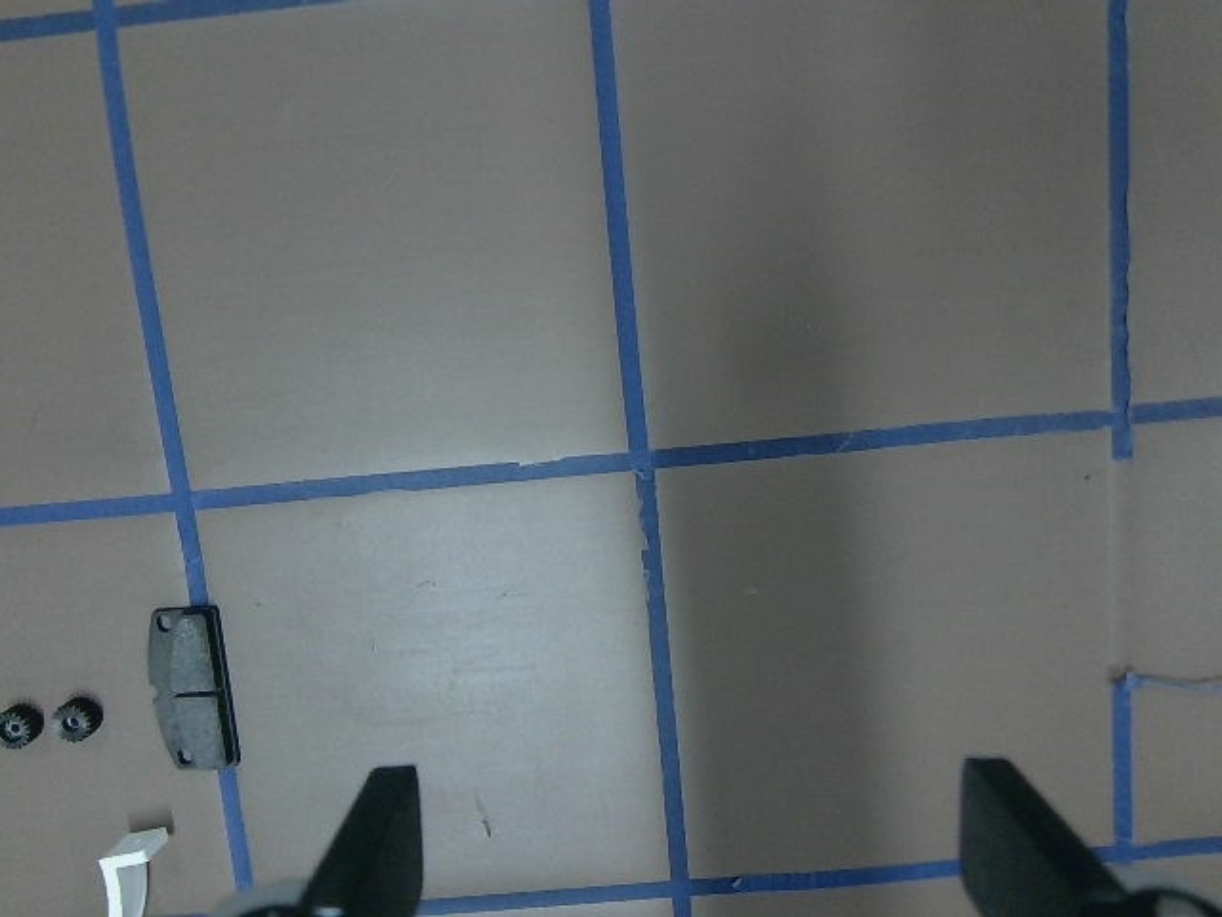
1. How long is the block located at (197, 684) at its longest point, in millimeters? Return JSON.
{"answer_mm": 88}
